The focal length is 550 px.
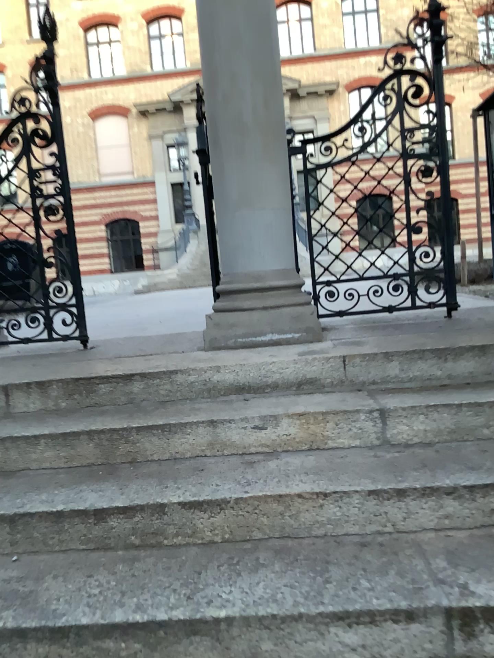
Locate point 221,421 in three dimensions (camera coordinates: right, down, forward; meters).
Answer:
(-0.09, 0.35, 1.92)

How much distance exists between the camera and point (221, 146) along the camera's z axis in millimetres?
2658

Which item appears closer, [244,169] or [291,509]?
[291,509]

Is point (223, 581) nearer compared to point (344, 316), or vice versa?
point (223, 581)

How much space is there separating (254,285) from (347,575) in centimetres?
157

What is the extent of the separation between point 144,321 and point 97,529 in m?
2.94

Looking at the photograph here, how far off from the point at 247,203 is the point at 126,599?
1.83 meters

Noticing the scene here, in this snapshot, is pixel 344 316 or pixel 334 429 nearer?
pixel 334 429

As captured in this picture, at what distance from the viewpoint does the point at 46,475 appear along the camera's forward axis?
1807 mm

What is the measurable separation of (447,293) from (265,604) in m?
2.32

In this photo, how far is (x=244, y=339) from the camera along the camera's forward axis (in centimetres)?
257

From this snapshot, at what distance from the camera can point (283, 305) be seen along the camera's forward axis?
2588 millimetres

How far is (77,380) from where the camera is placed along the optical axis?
7.54 ft

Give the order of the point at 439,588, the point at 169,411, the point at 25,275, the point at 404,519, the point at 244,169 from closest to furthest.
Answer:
the point at 439,588, the point at 404,519, the point at 169,411, the point at 244,169, the point at 25,275

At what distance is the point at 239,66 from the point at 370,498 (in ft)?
6.73

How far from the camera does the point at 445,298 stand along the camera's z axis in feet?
10.3

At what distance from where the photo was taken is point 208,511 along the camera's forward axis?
151 centimetres

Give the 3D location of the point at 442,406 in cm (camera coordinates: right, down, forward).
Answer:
(65, 28, 182)

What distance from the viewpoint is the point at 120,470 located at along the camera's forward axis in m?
1.80

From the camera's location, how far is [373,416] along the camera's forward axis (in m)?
1.80

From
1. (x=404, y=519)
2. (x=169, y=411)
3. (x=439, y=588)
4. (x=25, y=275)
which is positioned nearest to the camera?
(x=439, y=588)

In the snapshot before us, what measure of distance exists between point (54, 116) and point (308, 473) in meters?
2.62

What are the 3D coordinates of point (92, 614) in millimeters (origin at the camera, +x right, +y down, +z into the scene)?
(-354, 676, 1261)
